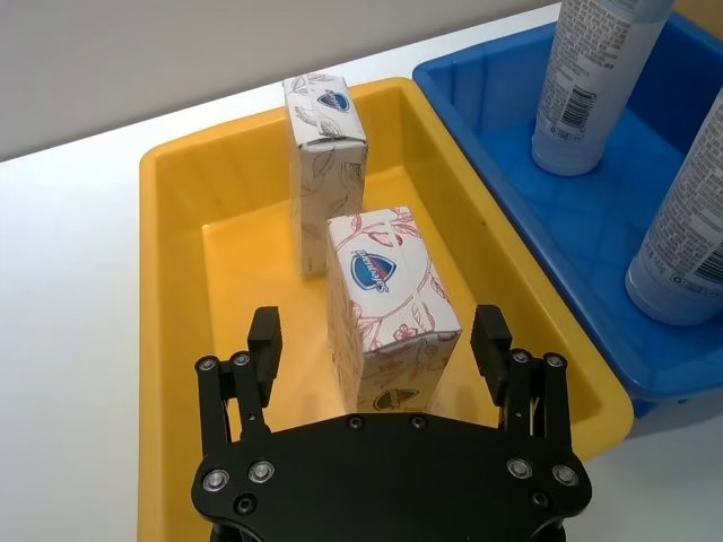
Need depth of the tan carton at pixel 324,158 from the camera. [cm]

17.4 centimeters.

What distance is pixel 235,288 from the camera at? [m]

0.273 meters.

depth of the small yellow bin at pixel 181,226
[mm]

267 millimeters.

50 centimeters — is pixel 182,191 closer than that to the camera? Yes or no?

Yes.

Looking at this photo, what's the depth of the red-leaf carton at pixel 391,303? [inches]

5.8 inches.

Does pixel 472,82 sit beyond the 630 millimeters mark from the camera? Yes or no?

No.

